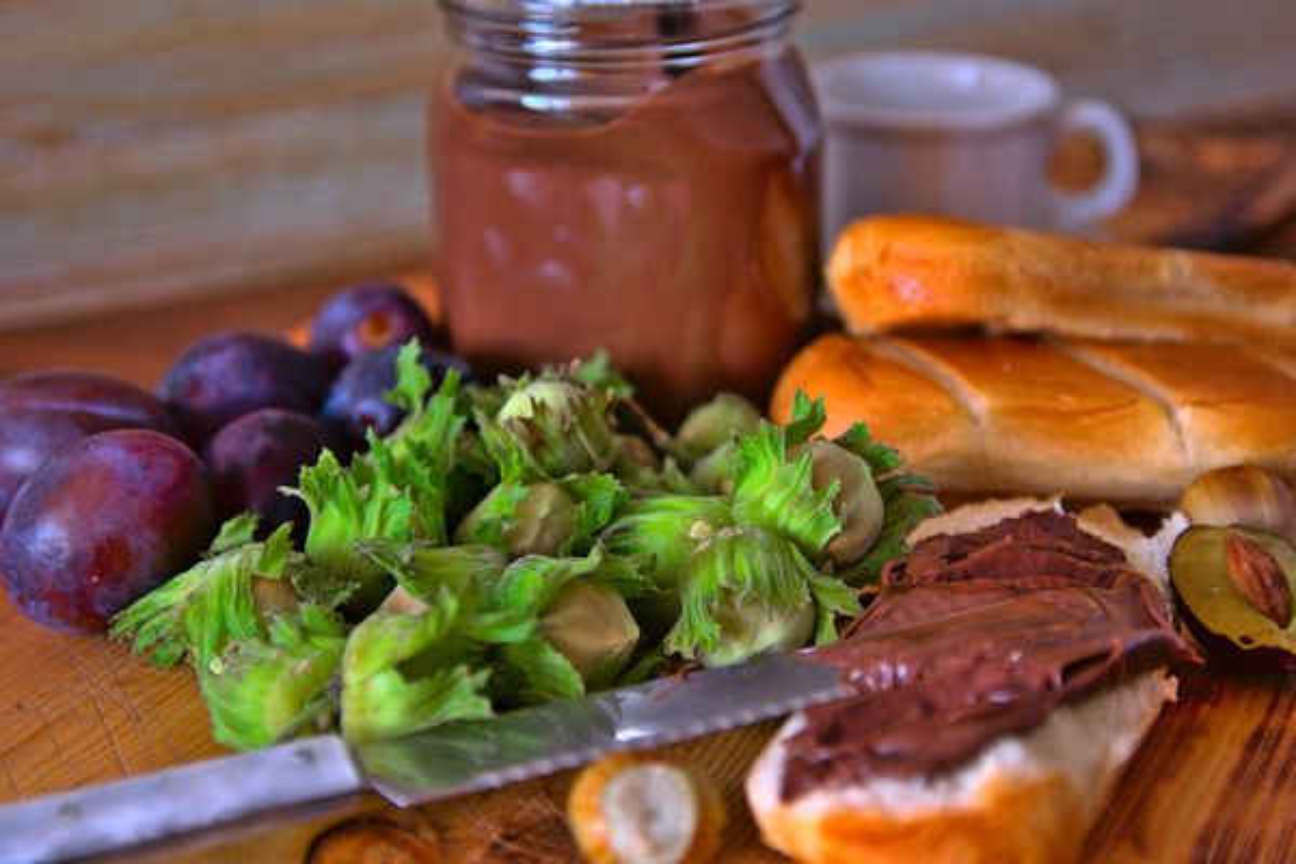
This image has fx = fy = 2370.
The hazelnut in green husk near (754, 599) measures 3.3 centimeters across.
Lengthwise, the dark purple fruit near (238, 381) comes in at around 4.0 centimeters.
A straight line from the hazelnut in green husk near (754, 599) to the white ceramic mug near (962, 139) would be 22.9 centimeters long.
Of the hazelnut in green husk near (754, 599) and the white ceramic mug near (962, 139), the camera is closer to the hazelnut in green husk.
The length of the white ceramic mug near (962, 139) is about 8.8 centimeters.
